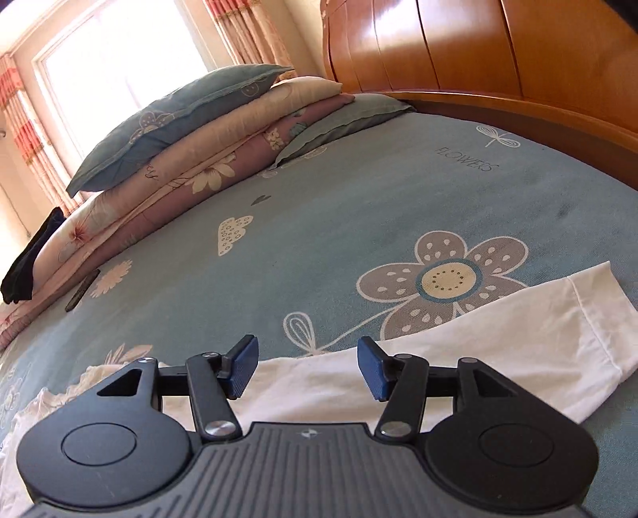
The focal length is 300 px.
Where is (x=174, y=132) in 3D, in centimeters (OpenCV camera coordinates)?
(-37.2, -38.5, 68.5)

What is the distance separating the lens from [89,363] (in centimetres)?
36.6

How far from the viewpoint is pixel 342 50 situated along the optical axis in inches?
37.05

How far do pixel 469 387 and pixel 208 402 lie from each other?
0.231 ft

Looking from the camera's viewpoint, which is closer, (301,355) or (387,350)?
(387,350)

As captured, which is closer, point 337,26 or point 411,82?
point 411,82

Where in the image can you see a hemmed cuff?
(598,311)

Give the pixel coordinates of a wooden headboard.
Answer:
[479,48]

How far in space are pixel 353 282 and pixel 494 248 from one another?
0.459 feet

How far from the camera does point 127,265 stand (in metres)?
0.642

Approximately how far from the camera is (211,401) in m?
0.067

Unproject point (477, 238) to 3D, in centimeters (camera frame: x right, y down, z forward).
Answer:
(16.1, -3.4, 25.2)

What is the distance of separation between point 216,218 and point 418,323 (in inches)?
19.31

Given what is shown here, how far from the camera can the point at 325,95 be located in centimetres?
71.5

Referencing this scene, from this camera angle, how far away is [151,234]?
77.7cm

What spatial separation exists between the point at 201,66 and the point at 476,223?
8.035 feet

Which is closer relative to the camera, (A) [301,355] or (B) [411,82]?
(A) [301,355]

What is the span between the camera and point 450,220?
290 millimetres

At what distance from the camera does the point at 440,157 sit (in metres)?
0.409
